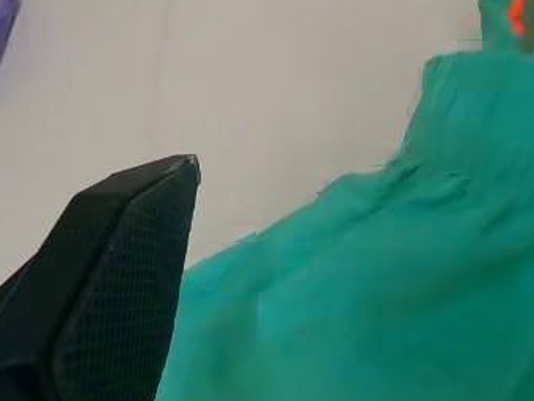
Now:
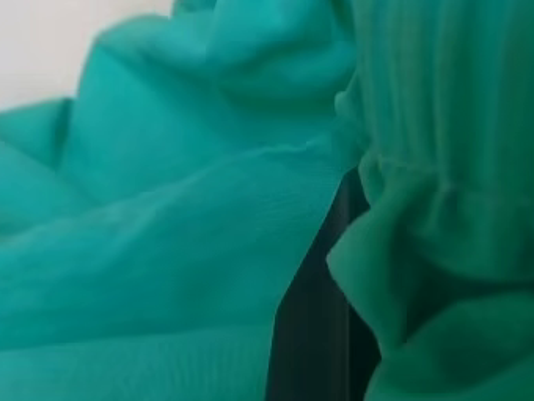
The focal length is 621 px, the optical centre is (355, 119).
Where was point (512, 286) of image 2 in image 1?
out of view
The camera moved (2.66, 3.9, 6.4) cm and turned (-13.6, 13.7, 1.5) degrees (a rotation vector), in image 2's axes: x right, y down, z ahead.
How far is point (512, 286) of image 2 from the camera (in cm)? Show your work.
In image 1: out of view, so can't triangulate
Estimated depth ≈ 6.3 cm
